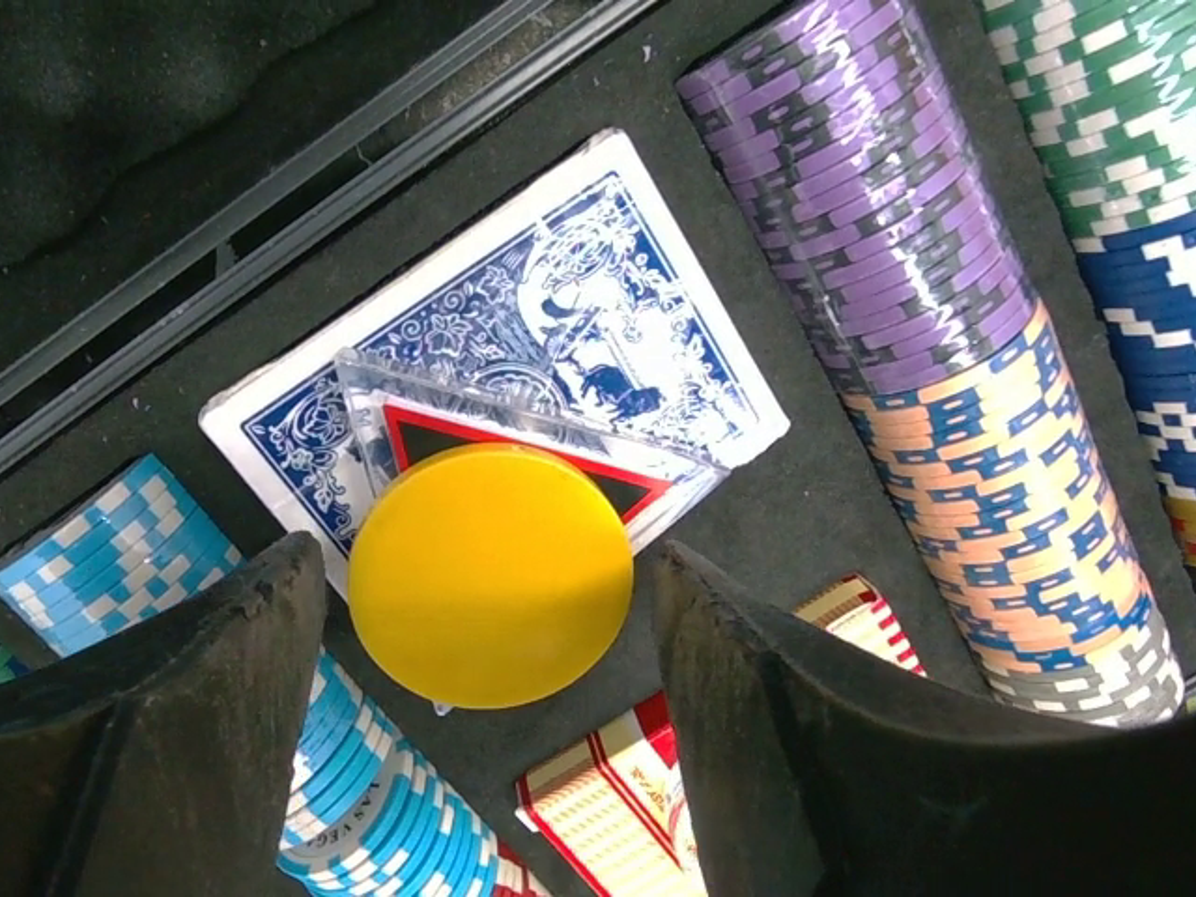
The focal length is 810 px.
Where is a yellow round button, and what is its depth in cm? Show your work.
Pixel: (492, 552)
Edges: (350, 575), (632, 575)
Span in the image = 632 - 350 = 282 px
True span ≈ 4.8 cm
Distance = focal length * true span / span in the image = 810 * 4.8 / 282 = 13.8 cm
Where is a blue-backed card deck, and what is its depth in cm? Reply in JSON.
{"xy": [559, 309], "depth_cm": 14.1}
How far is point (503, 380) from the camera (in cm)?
14.4
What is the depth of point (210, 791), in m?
0.091
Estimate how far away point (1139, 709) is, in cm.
17.3
